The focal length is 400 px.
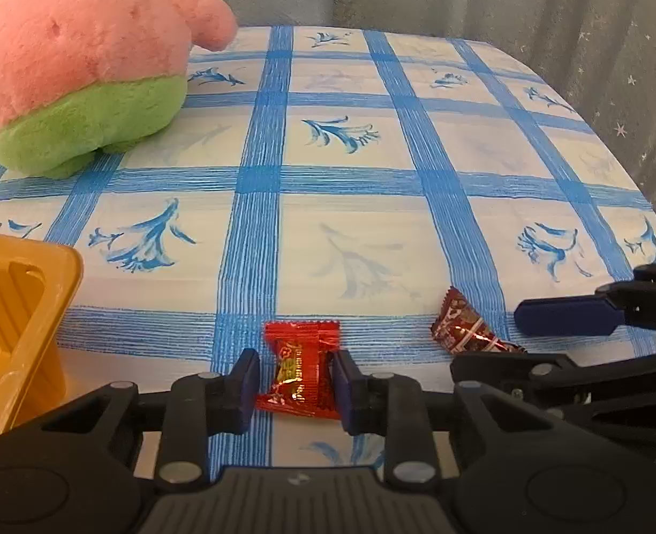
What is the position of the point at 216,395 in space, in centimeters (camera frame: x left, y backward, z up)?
(2.9, -9.8, -3.4)

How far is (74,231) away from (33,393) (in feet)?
0.404

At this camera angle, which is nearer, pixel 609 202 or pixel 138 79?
pixel 138 79

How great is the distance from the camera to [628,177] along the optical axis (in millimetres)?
286

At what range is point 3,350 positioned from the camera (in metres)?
0.154

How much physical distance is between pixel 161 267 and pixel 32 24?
163 millimetres

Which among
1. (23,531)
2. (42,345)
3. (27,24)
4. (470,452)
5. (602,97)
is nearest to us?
(23,531)

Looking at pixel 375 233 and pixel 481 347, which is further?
pixel 375 233

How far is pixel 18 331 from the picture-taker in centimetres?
14.3

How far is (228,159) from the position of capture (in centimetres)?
25.5

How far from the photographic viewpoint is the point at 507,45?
1.656 feet

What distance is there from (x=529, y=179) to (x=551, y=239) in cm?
6.1

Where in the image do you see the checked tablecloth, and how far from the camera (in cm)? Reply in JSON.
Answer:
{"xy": [361, 146], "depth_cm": 27.2}

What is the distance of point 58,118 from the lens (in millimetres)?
182

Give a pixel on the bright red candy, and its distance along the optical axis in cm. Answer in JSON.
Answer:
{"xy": [301, 377], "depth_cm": 14.8}

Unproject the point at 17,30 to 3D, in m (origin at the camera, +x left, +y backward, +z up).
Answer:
(0.171, -0.143, 0.133)

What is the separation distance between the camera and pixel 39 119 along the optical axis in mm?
176

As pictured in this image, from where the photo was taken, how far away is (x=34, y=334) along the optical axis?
10.1 centimetres

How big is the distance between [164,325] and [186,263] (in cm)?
3.7

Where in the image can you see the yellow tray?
[40, 292]
